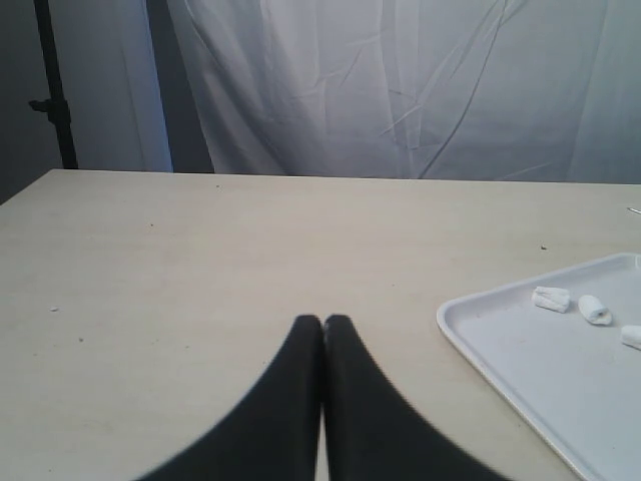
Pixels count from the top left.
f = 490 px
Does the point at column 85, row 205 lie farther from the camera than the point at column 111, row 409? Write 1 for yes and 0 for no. 1
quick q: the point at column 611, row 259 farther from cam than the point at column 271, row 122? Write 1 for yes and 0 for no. 0
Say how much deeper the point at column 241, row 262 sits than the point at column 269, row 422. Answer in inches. 16.7
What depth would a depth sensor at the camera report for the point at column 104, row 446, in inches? 12.2
